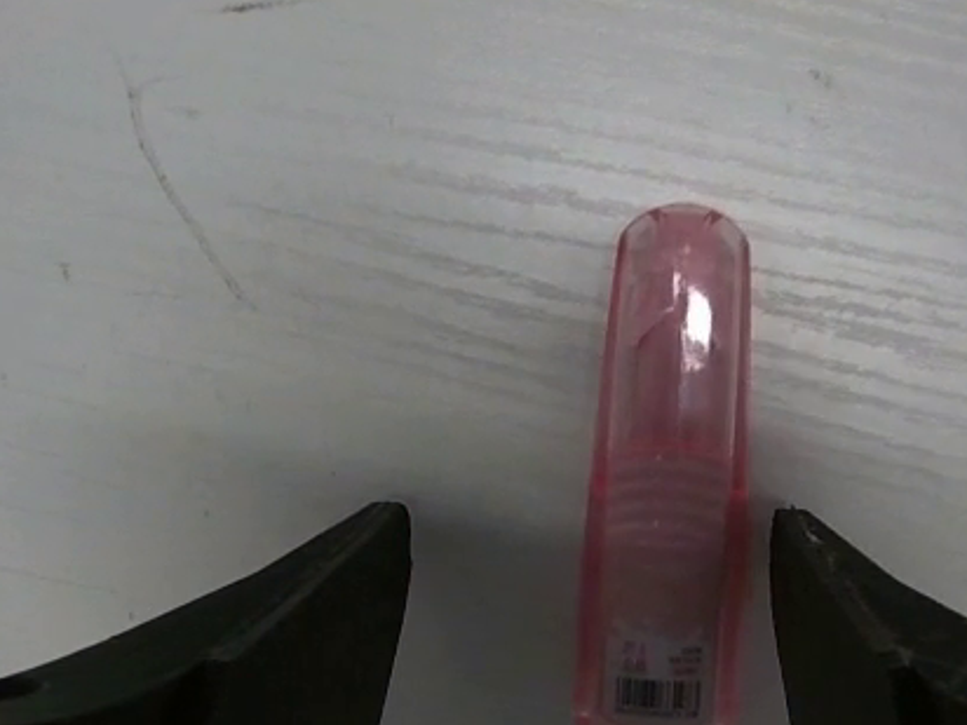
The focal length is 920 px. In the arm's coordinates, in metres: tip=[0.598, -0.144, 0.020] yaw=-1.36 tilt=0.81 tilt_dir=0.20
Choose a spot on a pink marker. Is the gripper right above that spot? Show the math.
Pink marker: at (667, 486)
Going straight down, the gripper lands at: (585, 527)
Gap right in the image ≈ 0.013 m
Gap up in the image ≈ 0.008 m
Image right, in the arm's axes = (cos(yaw), sin(yaw)) = (cos(-1.36), sin(-1.36)) = (0.209, -0.978)
Image up, in the arm's axes = (-sin(yaw), cos(yaw)) = (0.978, 0.209)
Move = gap right × image right + gap up × image up = 0.013 × (0.209, -0.978) + 0.008 × (0.978, 0.209) = (0.011, -0.011) m
New position = tip + move = (0.598, -0.144) + (0.011, -0.011) = (0.609, -0.155) m
Length of the move = √(0.011² + (-0.011)²) = 0.016 m
Lined up (within 0.02 m)? 0.016 < 0.02, so yes
